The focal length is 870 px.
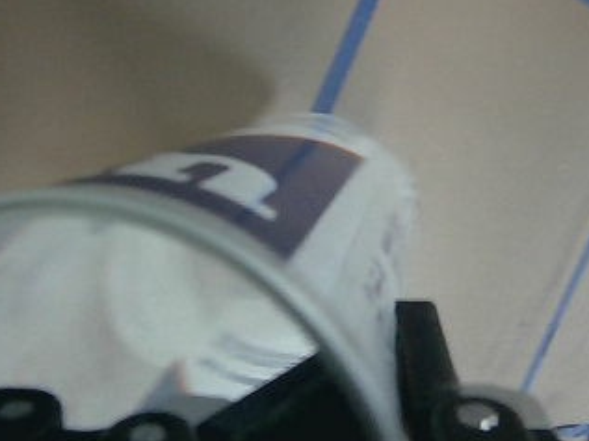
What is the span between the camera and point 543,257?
0.47 meters

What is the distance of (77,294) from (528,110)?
27.7cm

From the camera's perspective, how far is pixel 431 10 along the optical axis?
1.115 ft

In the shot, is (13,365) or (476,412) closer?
(476,412)

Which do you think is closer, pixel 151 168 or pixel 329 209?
pixel 151 168

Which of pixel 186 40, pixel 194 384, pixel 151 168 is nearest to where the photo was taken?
pixel 151 168

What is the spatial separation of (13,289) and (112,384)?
31 mm

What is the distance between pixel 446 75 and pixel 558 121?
0.10 metres

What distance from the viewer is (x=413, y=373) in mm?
132

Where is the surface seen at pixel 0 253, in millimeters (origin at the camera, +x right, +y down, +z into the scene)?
(-59, 7, 177)

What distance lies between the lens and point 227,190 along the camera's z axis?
6.13 inches

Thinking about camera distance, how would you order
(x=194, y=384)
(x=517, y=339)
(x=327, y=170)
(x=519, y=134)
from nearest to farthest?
1. (x=194, y=384)
2. (x=327, y=170)
3. (x=519, y=134)
4. (x=517, y=339)

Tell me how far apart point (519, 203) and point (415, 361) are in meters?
0.32

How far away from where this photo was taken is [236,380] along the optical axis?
0.22 m

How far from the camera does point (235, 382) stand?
216 mm

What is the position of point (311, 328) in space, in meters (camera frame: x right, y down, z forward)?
(0.002, 0.015, 0.126)

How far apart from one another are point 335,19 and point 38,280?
168mm

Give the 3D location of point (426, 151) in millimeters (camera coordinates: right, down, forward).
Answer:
(57, -30, 375)

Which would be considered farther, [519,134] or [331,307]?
[519,134]

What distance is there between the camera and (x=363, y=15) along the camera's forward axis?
1.047 feet

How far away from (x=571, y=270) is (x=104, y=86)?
0.33 metres

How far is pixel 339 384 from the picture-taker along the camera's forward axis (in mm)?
125

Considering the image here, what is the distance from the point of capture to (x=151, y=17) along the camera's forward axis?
267mm
